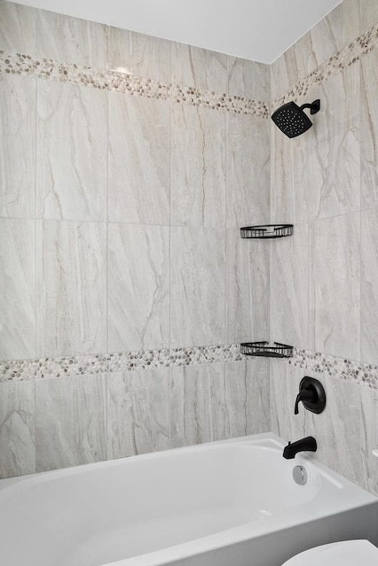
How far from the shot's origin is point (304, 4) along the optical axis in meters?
1.99

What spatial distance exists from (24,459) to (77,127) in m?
1.51

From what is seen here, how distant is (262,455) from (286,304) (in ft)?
2.59

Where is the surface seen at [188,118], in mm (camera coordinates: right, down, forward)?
(-4, -813, 2239)

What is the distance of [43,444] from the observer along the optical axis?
6.18ft

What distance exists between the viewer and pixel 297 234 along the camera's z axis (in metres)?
2.20

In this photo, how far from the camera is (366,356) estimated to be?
1.76m

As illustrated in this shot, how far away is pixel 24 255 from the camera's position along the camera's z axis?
1.88 metres

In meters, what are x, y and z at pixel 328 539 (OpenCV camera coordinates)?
(0.52, 0.96, 1.55)

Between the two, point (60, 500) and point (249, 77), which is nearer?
point (60, 500)

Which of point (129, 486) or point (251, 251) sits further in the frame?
point (251, 251)

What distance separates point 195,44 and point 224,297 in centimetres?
127

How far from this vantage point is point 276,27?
7.05ft

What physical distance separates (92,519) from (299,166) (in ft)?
6.36

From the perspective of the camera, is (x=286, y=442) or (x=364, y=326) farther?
(x=286, y=442)

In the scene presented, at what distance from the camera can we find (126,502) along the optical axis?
1944 millimetres

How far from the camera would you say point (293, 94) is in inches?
89.9

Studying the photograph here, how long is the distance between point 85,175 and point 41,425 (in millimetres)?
1148

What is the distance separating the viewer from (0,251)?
185cm

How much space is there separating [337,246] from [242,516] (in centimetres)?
138

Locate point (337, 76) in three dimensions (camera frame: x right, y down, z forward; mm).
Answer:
(643, -888, 1982)
